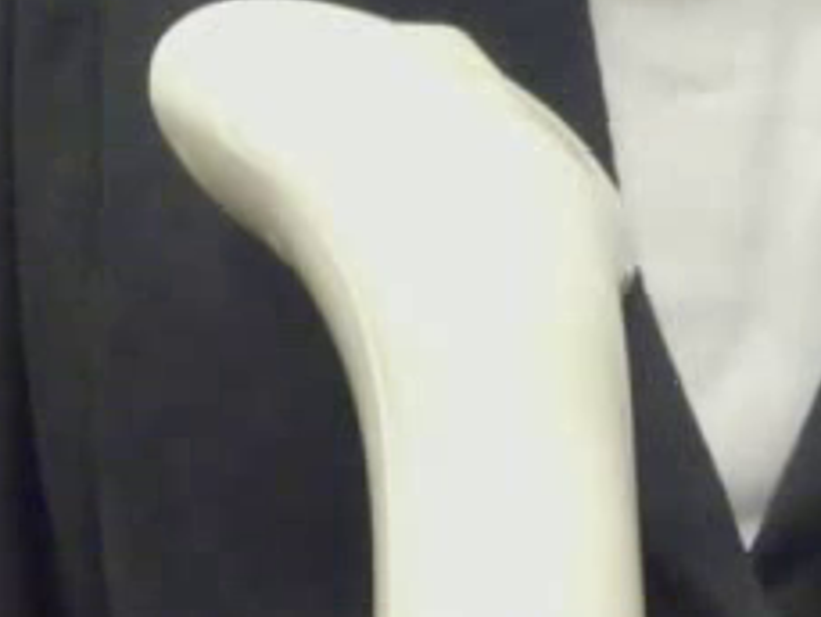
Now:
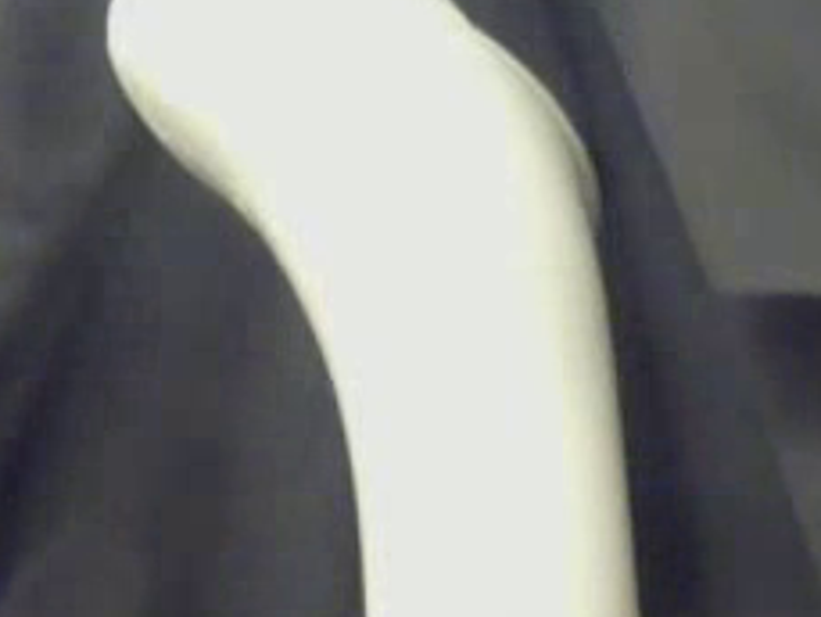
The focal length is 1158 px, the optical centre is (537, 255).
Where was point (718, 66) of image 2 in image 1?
out of view
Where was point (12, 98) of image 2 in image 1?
out of view
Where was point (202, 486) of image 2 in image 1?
out of view
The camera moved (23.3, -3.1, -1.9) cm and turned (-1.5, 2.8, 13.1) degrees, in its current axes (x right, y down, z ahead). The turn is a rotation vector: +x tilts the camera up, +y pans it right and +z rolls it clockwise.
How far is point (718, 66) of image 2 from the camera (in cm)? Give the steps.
Same point in image 1: out of view, so can't triangulate
Estimated depth ≈ 67.5 cm
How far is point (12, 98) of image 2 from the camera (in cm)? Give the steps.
Same point in image 1: out of view, so can't triangulate
Estimated depth ≈ 28.3 cm
